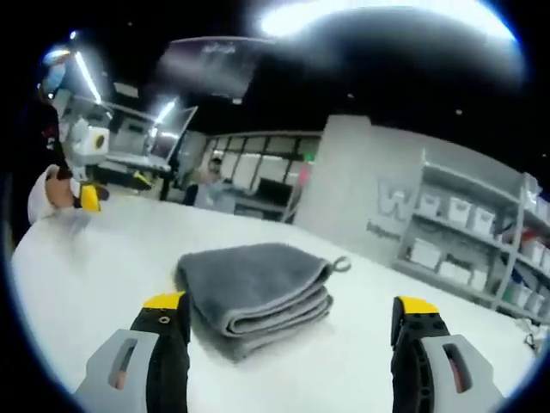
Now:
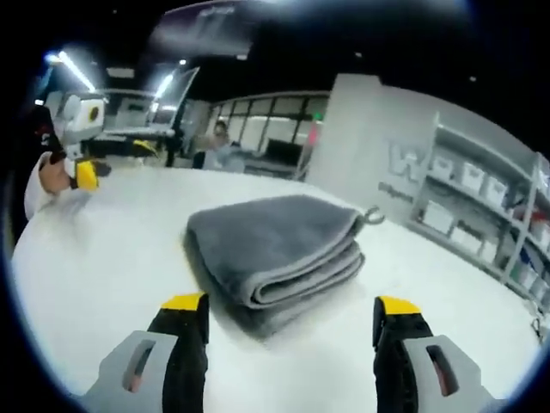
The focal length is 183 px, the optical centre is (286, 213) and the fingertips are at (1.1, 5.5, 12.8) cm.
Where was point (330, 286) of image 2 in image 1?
[297, 324]
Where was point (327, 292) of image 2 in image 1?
[295, 329]
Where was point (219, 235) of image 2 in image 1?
[206, 274]
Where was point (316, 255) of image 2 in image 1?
[286, 298]
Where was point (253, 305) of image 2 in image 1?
[227, 334]
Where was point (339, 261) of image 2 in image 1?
[307, 304]
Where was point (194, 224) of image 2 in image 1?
[184, 264]
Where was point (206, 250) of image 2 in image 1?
[194, 287]
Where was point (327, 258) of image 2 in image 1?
[296, 300]
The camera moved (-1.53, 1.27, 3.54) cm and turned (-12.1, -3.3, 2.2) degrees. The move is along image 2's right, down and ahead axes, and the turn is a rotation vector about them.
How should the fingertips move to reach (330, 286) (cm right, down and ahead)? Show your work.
Same point in image 1: (297, 324)
Lens distortion: large, but it has little effect on this depth
With the camera's turn undone = (297, 324) rotated by (12.1, 3.3, -2.2) degrees = (309, 276)
Shift in x = 309 - 330 = -21 px
Pixels from centre = 309 - 286 = 23 px
Depth = (focal length · move right - pixels from centre · move ahead) / shift = (183 · (-1.53) - 23 · 3.54) / (-21) = (-279.99 - 81.42) / (-21) = -361.41 / (-21) = 17.2 cm
Right of the camera ≈ 4.5 cm
Down from the camera ≈ 7.5 cm
From the fingertips = (right, down, depth) - fingertips = (4.5, 7.5, 17.2) - (1.1, 5.5, 12.8) = (3.4, 2.0, 4.4) cm
Between the fingers? no
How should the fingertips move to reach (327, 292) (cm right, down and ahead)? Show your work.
Same point in image 1: (295, 329)
Lens distortion: too large to triangulate
Estimated depth ≈ 16.0 cm
Right of the camera ≈ 3.9 cm
Down from the camera ≈ 7.6 cm
From the fingertips = (right, down, depth) - fingertips = (3.9, 7.6, 16.0) - (1.1, 5.5, 12.8) = (2.8, 2.1, 3.2) cm
Between the fingers? no
